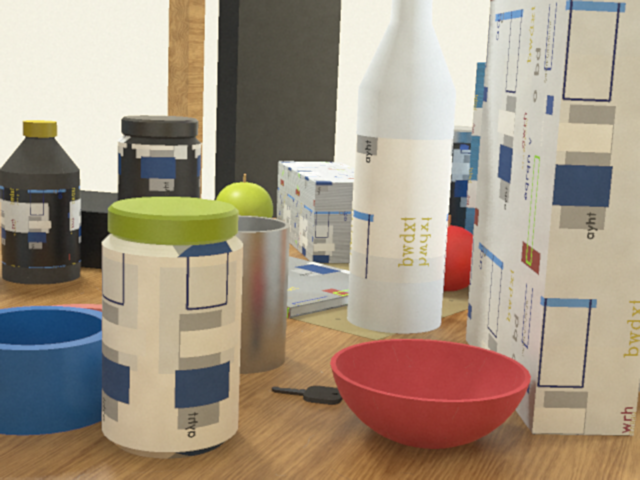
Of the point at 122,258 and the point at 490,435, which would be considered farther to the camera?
the point at 490,435

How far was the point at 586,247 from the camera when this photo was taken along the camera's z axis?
0.537 meters

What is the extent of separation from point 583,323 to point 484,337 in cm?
14.0

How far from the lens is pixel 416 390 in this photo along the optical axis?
23.20 inches

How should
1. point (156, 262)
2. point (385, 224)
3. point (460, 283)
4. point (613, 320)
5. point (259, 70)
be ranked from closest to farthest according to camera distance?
point (156, 262) < point (613, 320) < point (385, 224) < point (460, 283) < point (259, 70)

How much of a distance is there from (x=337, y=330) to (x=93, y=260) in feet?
0.967

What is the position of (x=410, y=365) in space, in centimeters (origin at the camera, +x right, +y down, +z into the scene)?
(5.6, 7.7, 59.6)

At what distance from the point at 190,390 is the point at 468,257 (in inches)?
16.92

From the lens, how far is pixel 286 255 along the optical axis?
0.650 m

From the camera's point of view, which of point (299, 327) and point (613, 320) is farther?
point (299, 327)

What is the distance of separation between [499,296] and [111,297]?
0.884 feet

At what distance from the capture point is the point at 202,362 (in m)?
0.493

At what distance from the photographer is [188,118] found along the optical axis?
811mm

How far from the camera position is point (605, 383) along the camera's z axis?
0.553m

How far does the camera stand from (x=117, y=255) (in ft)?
1.593

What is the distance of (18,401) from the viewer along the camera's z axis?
521 millimetres

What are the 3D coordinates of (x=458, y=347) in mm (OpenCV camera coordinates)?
(85, 66, 594)
